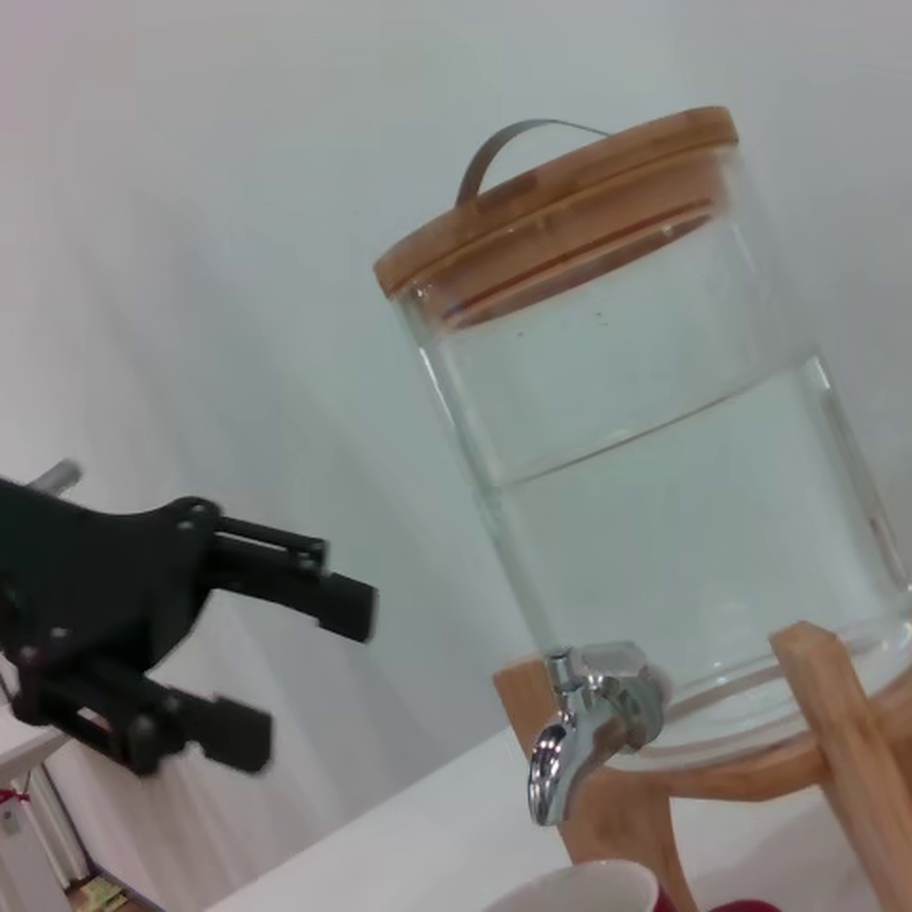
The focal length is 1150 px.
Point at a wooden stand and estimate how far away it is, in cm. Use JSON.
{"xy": [888, 759], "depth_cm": 38.0}
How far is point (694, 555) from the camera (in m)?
0.416
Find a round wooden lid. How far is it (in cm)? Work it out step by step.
Position in the image: (612, 200)
Endpoints: (377, 275), (734, 128)
Span in pixels = √((734 - 377)² + (275 - 128)²) = 386 px
Real span ≈ 14.2 cm
Depth = focal length × real span / span in pixels = 1150 × 14.2 / 386 = 42.3 cm
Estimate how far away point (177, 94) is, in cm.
98.5
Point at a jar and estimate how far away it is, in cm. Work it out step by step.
Position in the image: (681, 504)
Endpoints: (479, 498), (823, 365)
Span in pixels = √((823 - 479)² + (498 - 365)²) = 369 px
Real span ≈ 13.8 cm
Depth = focal length × real span / span in pixels = 1150 × 13.8 / 369 = 43.0 cm
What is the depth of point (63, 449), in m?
1.504
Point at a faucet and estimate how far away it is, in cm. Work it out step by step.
Position in the image: (608, 688)
Endpoints: (544, 727), (651, 742)
Span in pixels = √((651 - 544)² + (742 - 727)²) = 108 px
Real span ≈ 4.1 cm
Depth = focal length × real span / span in pixels = 1150 × 4.1 / 108 = 43.7 cm
